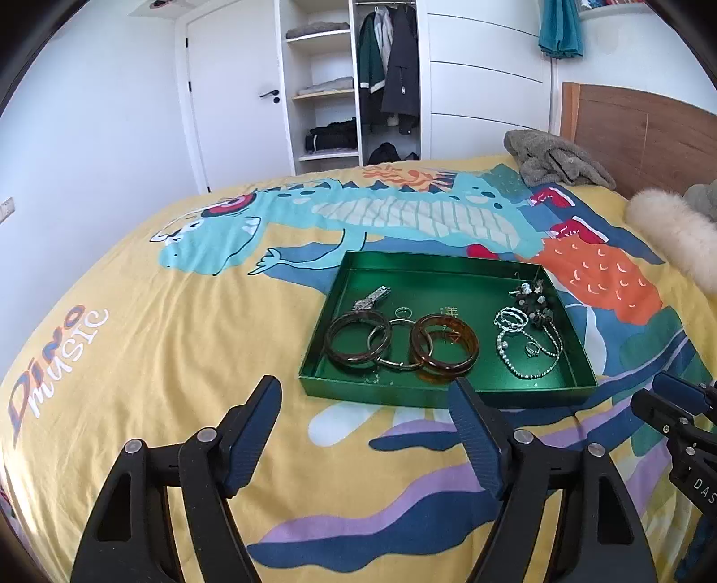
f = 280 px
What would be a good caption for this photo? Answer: A green tray of jewellery sits on a bed with a colourful dinosaur cover, with black gripper jaws in front.
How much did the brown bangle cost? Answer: The photo doesn't show the price of the brown bangle, so I can't tell.
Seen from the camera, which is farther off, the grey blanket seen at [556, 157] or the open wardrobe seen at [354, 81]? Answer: The open wardrobe.
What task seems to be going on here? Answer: It looks like the grippers are about to pick up or sort the jewellery in the green tray.
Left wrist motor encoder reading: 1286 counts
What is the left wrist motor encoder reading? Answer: The left wrist motor encoder reads 1286 counts.
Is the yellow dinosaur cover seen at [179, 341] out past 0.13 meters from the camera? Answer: Yes.
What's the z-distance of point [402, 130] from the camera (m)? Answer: Approximately 1.392 meters.
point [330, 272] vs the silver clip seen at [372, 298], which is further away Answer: Point [330, 272].
